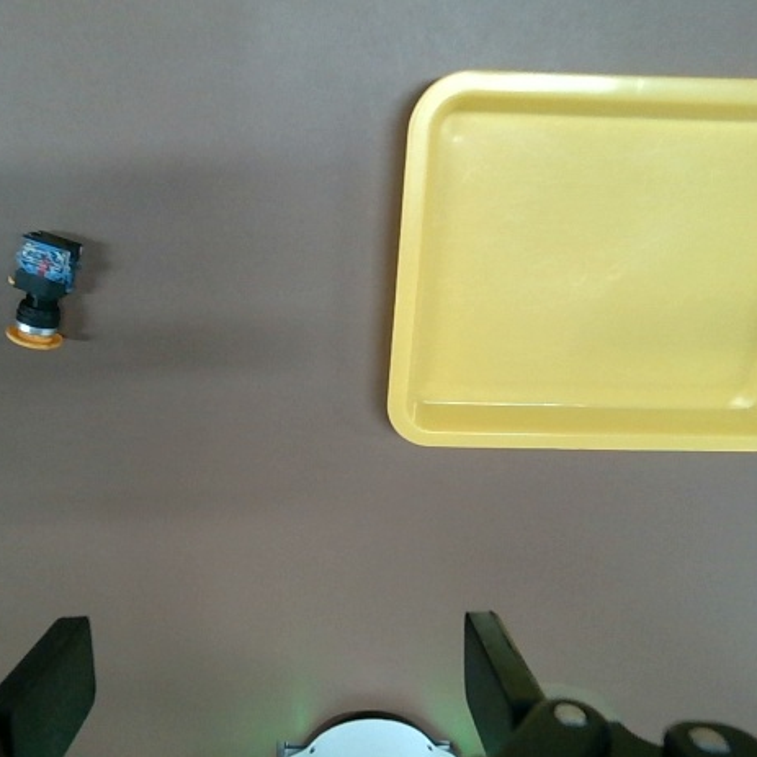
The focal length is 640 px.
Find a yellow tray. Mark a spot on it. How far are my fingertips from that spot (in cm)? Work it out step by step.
Where the fingertips would meet: at (279, 625), depth ≈ 16.4 cm
Yellow tray: at (620, 265), depth ≈ 46.2 cm
Forward = object depth - fingertip depth = 46.2 - 16.4 = 29.8 cm
Right of the fingertips ≈ 23.1 cm
Down from the fingertips ≈ -15.5 cm
Distance = √(forward² + right² + down²) = √(29.8² + 23.1² + (-15.5)²) = 40.8 cm
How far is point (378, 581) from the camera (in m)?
0.583
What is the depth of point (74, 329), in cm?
47.9
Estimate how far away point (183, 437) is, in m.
0.518
